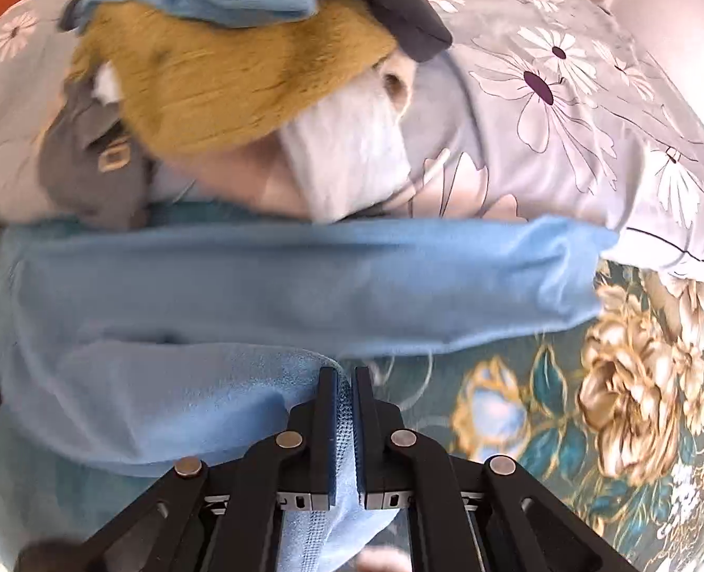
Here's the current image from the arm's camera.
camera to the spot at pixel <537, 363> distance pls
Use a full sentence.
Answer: The camera's distance to the spot at pixel <537, 363> comes out to 8.7 inches.
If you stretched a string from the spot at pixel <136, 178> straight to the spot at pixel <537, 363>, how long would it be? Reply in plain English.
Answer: Straight-line distance, the spot at pixel <136, 178> to the spot at pixel <537, 363>: 13.8 inches.
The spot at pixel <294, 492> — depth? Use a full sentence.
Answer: From the lens, the spot at pixel <294, 492> is about 2.4 inches away.
